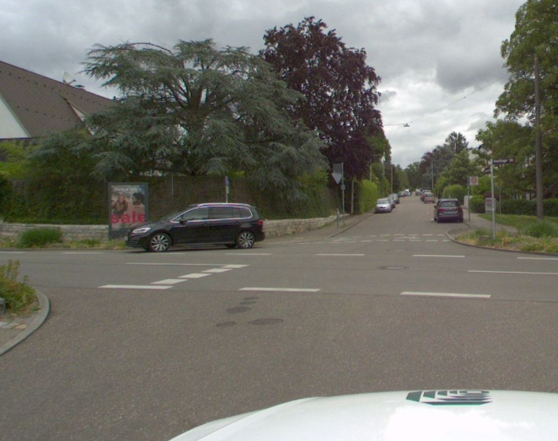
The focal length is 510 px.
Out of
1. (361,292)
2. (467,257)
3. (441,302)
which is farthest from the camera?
(467,257)

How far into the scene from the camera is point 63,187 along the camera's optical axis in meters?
25.7

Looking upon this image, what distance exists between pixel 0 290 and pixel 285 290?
4110 millimetres

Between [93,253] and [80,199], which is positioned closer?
[93,253]

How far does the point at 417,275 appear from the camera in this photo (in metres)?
10.1

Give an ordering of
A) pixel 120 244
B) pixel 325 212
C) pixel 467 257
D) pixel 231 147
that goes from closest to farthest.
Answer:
pixel 467 257 → pixel 120 244 → pixel 231 147 → pixel 325 212

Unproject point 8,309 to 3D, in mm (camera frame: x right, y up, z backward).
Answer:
(-3713, -1263, -9215)

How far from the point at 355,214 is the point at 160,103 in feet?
84.7

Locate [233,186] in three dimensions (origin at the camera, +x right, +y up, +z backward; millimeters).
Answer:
(-2002, 1757, -28509)

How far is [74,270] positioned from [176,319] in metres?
7.09

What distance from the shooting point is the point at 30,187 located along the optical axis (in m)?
27.5

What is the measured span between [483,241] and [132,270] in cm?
1057

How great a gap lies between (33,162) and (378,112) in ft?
89.8

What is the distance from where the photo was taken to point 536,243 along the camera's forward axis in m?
14.2

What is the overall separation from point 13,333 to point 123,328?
1334 millimetres

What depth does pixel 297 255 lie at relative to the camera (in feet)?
50.0

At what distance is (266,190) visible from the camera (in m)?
29.7

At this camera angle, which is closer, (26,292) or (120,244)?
(26,292)

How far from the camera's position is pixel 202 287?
9958 mm

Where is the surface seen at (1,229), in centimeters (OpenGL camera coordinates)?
(-1100, -28, -2651)

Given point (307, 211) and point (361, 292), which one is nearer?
point (361, 292)

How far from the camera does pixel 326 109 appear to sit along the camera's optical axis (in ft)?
142

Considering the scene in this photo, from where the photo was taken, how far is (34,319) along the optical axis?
8.42 meters
